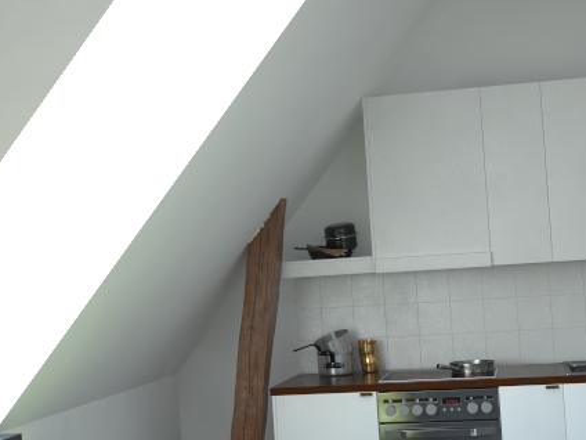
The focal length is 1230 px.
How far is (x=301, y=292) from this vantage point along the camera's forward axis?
270 inches

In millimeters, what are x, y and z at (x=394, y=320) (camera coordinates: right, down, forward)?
(557, 550, 6744)

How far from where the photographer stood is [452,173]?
6.25 m

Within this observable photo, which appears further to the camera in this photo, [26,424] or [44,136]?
[26,424]

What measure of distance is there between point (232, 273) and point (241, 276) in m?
0.25

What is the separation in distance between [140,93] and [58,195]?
0.49 meters

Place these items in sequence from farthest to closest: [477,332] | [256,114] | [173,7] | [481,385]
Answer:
[477,332], [481,385], [256,114], [173,7]

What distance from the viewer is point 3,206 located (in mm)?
4561

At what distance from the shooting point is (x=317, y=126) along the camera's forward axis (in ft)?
19.3

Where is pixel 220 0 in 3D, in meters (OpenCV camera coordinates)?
(-0.26, -0.79, 4.43)

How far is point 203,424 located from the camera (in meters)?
6.93

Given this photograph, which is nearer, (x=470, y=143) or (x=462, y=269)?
(x=470, y=143)

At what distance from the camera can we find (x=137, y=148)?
4.47m

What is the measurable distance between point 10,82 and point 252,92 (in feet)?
6.00

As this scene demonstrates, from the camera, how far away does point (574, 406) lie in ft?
19.1

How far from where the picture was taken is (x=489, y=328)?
6.65 metres

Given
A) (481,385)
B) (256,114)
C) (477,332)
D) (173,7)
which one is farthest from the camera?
(477,332)

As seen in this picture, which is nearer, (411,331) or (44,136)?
(44,136)

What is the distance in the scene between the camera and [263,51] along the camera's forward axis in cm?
439

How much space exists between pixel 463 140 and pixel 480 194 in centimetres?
29

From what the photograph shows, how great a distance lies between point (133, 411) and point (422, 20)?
2.50 metres

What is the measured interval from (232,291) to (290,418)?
0.97 m

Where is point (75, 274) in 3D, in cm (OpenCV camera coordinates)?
(-80, 20, 450)
